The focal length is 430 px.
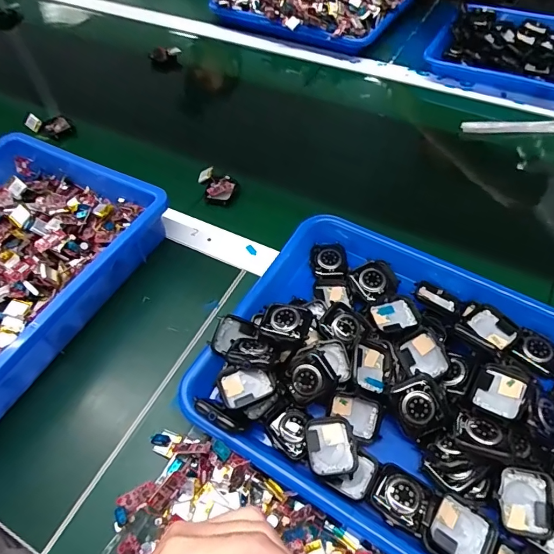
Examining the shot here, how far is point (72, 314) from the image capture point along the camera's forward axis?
39.6 centimetres

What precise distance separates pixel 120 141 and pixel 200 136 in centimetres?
53.2

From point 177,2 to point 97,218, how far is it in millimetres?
835

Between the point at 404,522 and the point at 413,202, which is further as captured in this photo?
the point at 413,202

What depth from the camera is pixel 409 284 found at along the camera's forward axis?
41.0cm

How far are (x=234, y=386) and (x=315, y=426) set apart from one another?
71 millimetres

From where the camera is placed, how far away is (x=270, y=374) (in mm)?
336

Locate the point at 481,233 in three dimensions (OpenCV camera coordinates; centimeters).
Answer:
(47.7, -10.1, 99.4)

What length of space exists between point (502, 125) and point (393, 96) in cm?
33.6

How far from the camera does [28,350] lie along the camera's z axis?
1.190 ft

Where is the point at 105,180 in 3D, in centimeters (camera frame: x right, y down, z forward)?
(-21.2, -11.9, 52.8)

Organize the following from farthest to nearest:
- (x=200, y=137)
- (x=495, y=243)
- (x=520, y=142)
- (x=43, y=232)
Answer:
(x=200, y=137) > (x=495, y=243) > (x=520, y=142) > (x=43, y=232)

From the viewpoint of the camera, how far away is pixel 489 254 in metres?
0.995

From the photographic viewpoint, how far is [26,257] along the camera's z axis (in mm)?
438

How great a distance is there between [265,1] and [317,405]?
2.464 feet

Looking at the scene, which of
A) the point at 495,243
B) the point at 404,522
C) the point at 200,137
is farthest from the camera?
the point at 200,137

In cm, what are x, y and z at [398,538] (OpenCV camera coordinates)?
(8.4, 18.2, 29.6)

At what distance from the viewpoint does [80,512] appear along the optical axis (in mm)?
344

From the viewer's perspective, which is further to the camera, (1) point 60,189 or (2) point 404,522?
(1) point 60,189

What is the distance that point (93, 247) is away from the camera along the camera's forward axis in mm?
453

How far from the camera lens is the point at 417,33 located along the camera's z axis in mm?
780

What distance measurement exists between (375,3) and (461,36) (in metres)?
0.157

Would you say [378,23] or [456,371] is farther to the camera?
[378,23]
